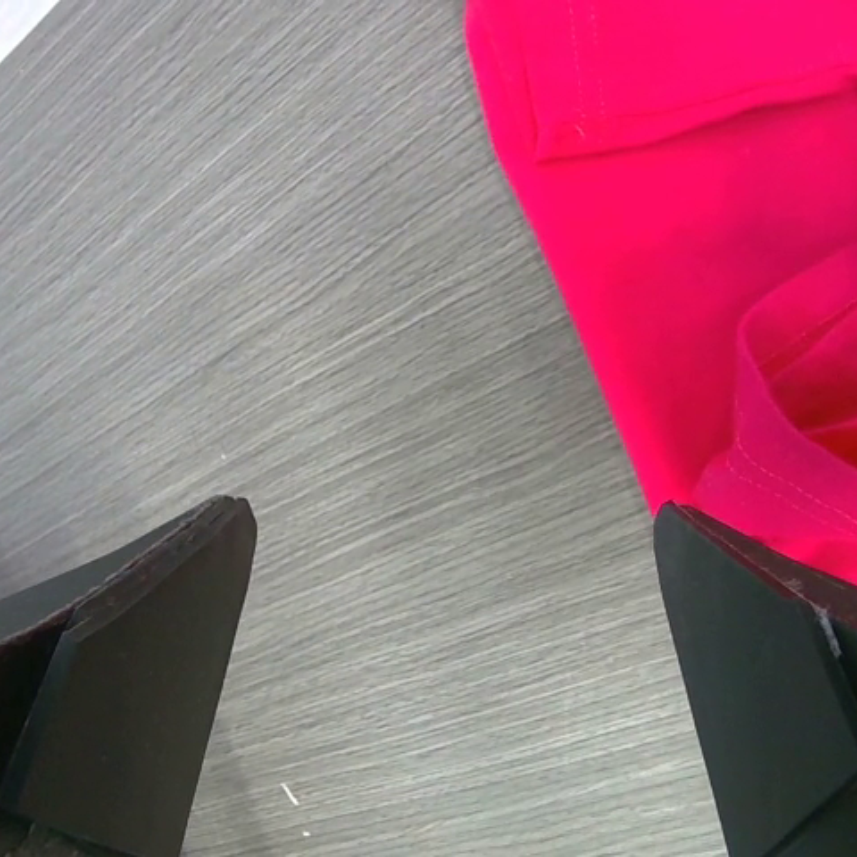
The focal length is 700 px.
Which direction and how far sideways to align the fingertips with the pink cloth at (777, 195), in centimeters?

Right 9.3 centimeters.

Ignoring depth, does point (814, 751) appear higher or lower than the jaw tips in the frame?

Lower.

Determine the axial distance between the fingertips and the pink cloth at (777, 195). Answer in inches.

Approx. 3.9 inches.

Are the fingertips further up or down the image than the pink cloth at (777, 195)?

Down.

